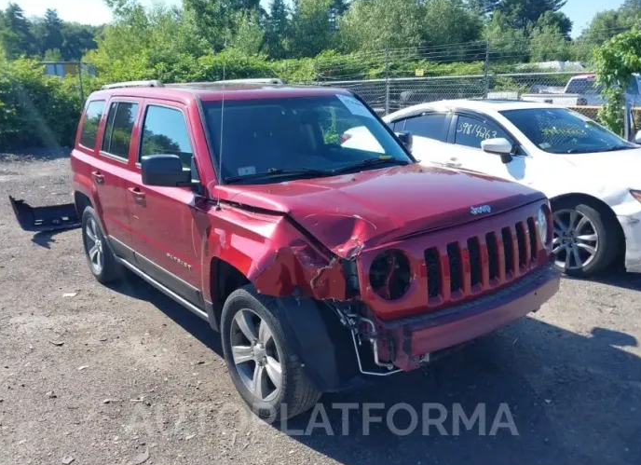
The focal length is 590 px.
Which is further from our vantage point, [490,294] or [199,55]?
[199,55]

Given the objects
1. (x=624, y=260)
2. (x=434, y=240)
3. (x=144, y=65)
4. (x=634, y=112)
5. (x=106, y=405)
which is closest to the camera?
(x=434, y=240)

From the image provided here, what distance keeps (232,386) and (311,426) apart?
0.73 m

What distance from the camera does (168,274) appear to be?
14.5 ft

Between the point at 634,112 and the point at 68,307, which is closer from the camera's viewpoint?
the point at 68,307

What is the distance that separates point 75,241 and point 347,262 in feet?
19.5

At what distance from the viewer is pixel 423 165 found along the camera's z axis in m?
4.35

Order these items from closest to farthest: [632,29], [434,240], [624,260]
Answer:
[434,240] → [624,260] → [632,29]

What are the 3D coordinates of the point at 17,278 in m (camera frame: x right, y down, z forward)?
(-3.30, 0.50, 6.41)

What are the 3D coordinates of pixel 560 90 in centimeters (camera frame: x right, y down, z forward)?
(792, -468, 1935)

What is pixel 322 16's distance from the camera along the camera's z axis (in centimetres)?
3516

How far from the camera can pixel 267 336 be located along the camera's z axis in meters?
3.38

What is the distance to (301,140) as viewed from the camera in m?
4.20

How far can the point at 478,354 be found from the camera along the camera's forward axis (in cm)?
422

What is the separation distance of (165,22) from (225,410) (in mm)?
31548

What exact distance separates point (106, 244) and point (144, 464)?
9.74 ft

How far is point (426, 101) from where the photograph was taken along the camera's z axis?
15.9 m

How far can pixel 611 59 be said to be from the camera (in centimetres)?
942

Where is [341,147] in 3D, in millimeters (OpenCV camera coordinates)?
(156, -629, 4358)

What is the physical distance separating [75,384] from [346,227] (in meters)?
2.38

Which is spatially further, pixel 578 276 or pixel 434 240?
pixel 578 276

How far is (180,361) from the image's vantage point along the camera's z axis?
4.35m

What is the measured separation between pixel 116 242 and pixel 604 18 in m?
65.0
